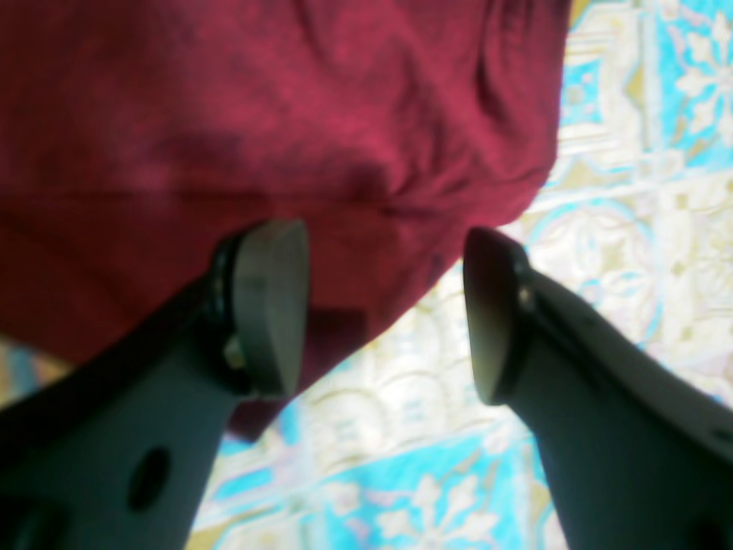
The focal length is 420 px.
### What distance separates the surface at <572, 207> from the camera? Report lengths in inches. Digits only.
7.1

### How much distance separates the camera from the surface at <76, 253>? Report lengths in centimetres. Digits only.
13.5

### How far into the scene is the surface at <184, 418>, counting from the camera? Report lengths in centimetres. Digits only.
7.4

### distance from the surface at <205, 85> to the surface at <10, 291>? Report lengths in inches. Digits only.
3.5

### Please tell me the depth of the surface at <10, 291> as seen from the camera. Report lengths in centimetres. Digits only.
13.0

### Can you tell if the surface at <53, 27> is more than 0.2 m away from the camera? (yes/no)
No.

